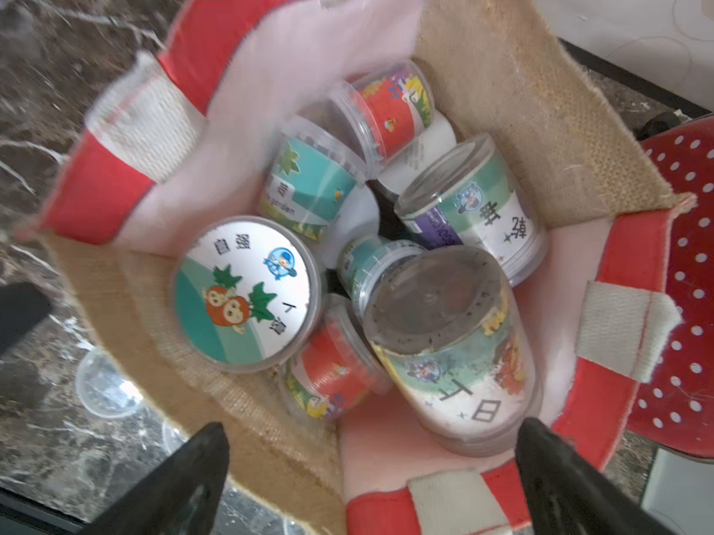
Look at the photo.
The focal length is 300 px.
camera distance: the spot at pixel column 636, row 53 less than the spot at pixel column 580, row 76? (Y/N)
N
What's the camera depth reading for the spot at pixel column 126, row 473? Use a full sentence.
The camera depth at the spot at pixel column 126, row 473 is 13.7 inches.
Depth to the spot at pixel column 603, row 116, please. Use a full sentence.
From where the picture was taken, the spot at pixel column 603, row 116 is about 5.5 inches away.
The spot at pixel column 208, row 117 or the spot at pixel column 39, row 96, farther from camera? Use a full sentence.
Of the pair the spot at pixel column 208, row 117 and the spot at pixel column 39, row 96, the one farther out is the spot at pixel column 39, row 96.
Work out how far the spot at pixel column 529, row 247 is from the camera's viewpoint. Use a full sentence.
The spot at pixel column 529, row 247 is at a depth of 7.9 inches.
